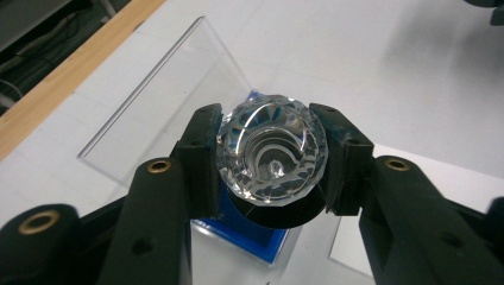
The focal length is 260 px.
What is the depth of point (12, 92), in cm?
129.0
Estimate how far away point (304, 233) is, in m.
0.195
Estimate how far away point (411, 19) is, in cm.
29.4
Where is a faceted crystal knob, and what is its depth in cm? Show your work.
Location: (271, 145)
Opposite edges: (272, 95), (272, 206)
Span in the image = 206 - 95 = 111 px
True span ~ 4.3 cm
Depth = focal length * true span / span in the image = 260 * 4.3 / 111 = 10.1 cm
